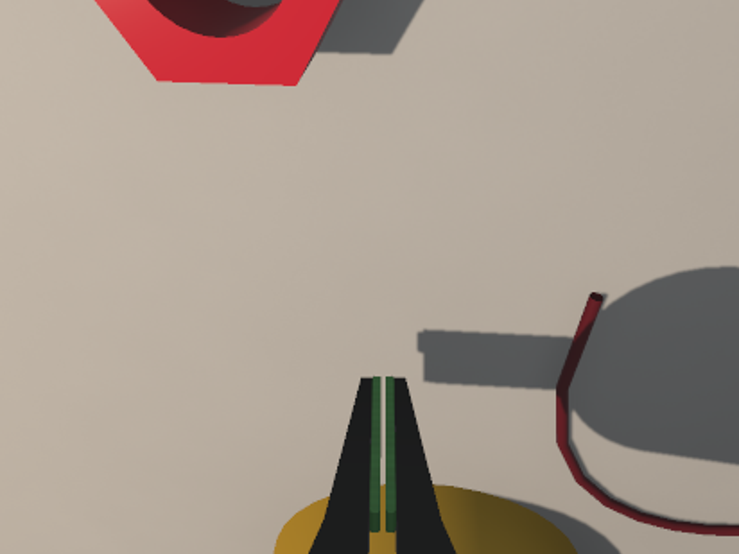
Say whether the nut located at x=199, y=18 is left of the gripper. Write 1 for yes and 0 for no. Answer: 1
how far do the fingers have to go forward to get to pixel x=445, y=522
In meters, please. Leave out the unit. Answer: 0.007
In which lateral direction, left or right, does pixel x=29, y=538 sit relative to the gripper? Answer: left
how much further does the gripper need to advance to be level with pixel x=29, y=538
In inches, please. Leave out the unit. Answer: 1.4
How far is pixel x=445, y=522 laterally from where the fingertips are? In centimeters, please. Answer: right 1.9
